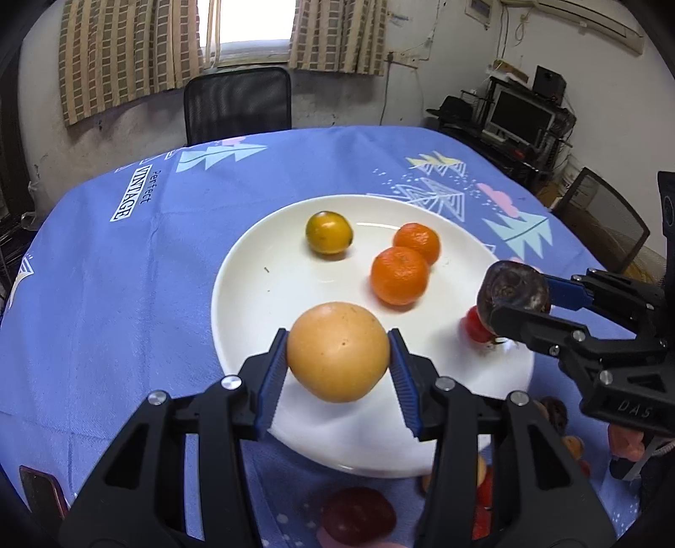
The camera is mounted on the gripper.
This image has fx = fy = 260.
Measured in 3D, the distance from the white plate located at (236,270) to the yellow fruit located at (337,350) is 123 millimeters.
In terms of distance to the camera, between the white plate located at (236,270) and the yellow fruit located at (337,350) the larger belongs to the white plate.
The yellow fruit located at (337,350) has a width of 43 millimeters.
